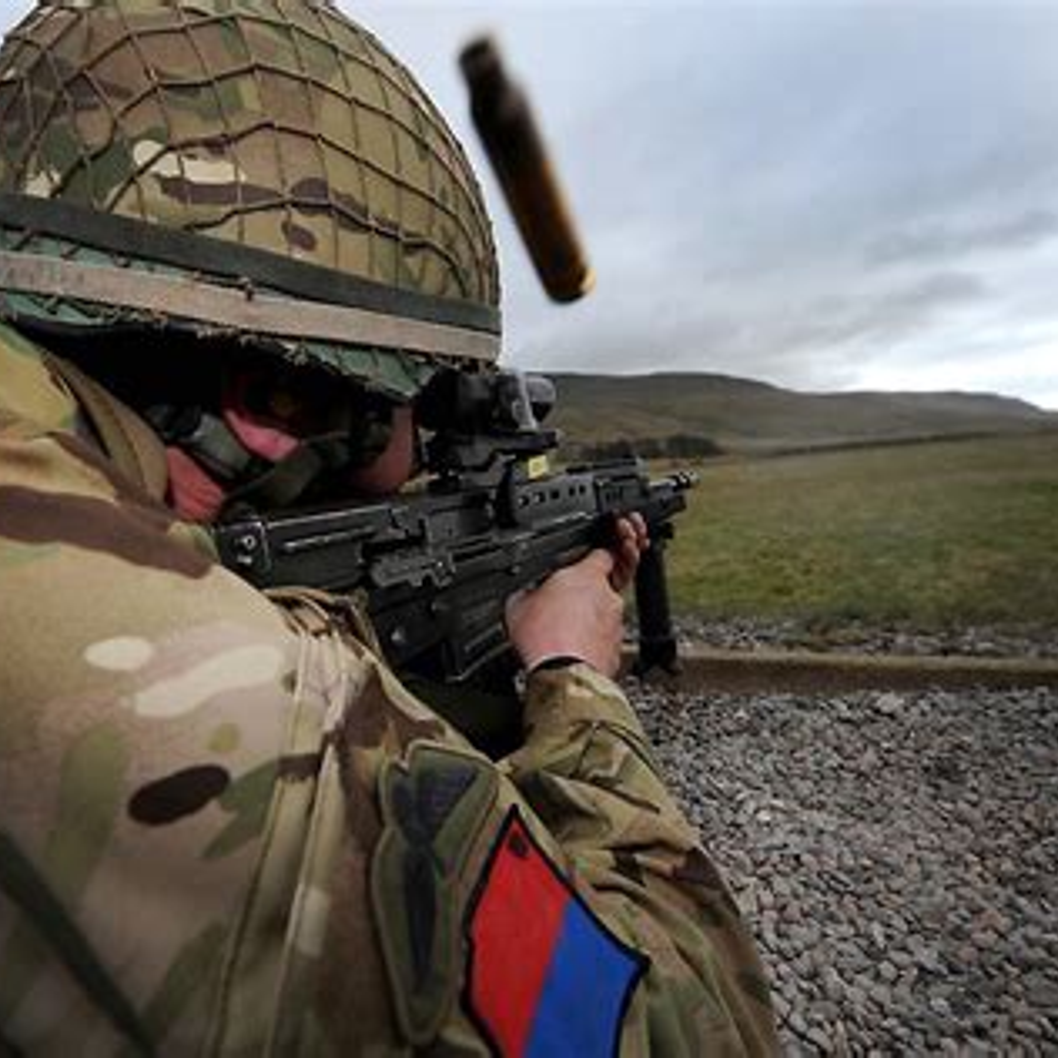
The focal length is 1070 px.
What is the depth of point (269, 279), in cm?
49.2
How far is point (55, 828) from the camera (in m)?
0.248
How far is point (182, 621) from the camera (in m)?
0.268
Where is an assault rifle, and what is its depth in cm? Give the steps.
Location: (470, 534)
Opposite edges: (229, 567), (684, 500)
Size in the image = √((684 - 229)² + (567 - 500)²) = 460 px
True size ≈ 28.0 cm
Distance from the camera = focal length · true size / size in the image = 1070 · 28.0 / 460 = 65.1 cm
